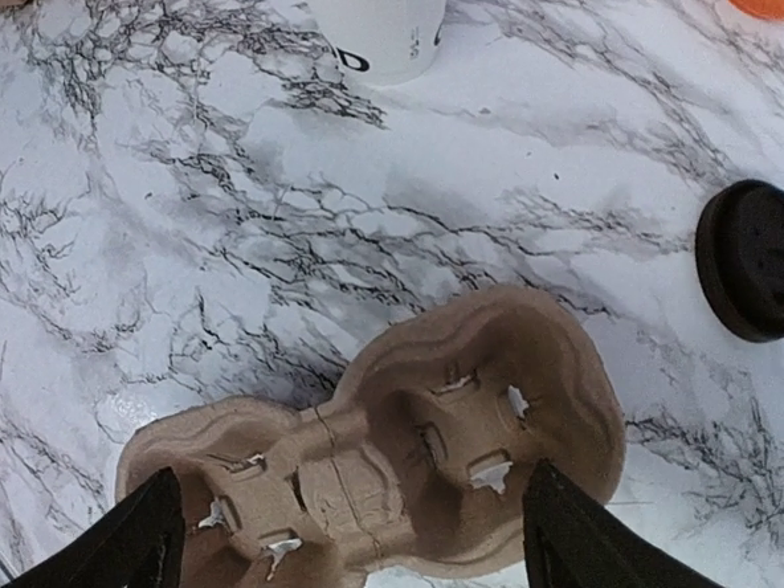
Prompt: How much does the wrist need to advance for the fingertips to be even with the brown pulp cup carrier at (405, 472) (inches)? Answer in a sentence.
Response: Along the tool axis, the brown pulp cup carrier at (405, 472) sits beyond the tool tip by 2.1 inches.

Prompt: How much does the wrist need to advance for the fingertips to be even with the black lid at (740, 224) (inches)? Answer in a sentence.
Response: Along the tool axis, the black lid at (740, 224) sits beyond the tool tip by 3.9 inches.

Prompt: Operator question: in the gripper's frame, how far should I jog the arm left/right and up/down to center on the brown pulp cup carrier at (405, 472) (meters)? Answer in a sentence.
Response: In the gripper's frame, pointing the fingers straight at the brown pulp cup carrier at (405, 472) calls for a shift of 0.021 meters right and 0.059 meters down.

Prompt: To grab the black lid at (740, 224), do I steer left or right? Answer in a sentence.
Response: In this image, the black lid at (740, 224) sits on the gripper's right.

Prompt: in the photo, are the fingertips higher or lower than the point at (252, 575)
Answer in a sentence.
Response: In the photo, the fingertips appear higher than the point at (252, 575).

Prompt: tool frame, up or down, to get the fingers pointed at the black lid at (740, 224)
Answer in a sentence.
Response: For pointing at the black lid at (740, 224), the required vertical shift in gripper coordinates is up.

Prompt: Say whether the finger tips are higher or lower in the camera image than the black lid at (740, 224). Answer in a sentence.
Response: The finger tips are lower in the camera image.

